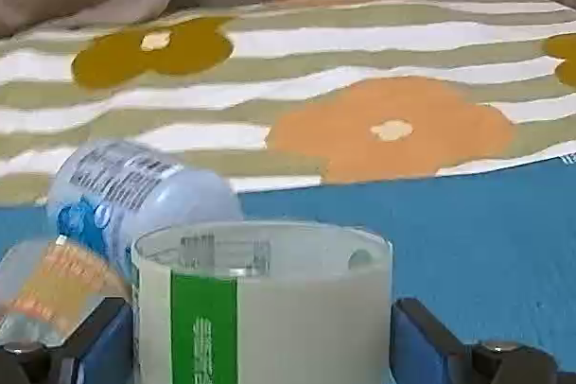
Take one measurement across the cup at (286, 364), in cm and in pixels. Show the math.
Physical span ≈ 4.6 cm
Endpoints: (137, 364), (387, 364)
Span in the image = 387 - 137 = 250 px
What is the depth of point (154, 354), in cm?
12.2
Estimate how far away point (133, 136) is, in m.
0.881
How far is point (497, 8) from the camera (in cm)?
118.7
